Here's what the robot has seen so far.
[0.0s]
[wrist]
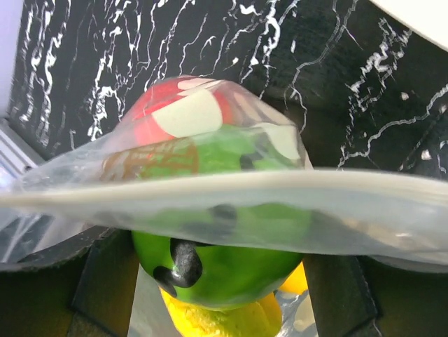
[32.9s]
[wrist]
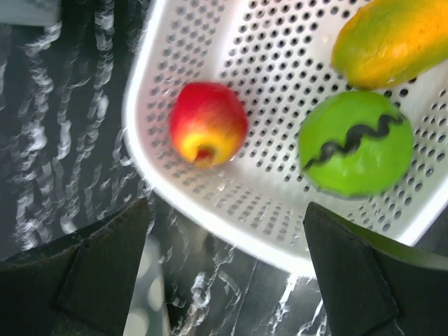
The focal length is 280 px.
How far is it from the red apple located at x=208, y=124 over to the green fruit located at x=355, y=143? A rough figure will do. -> 11 cm.
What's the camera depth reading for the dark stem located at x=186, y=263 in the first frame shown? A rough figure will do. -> 10 cm.
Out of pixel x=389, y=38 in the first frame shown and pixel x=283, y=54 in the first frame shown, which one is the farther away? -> Pixel x=283, y=54 in the first frame shown.
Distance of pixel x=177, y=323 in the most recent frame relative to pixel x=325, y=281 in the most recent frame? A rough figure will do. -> 30 cm.
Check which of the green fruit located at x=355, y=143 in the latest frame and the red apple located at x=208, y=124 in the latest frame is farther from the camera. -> The red apple.
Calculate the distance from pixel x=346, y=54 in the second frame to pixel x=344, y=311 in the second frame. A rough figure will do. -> 17 cm.
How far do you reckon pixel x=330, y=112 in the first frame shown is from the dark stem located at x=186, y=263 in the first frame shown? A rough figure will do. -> 19 cm.
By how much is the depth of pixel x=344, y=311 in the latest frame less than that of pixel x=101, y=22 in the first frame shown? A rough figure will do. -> 27 cm.
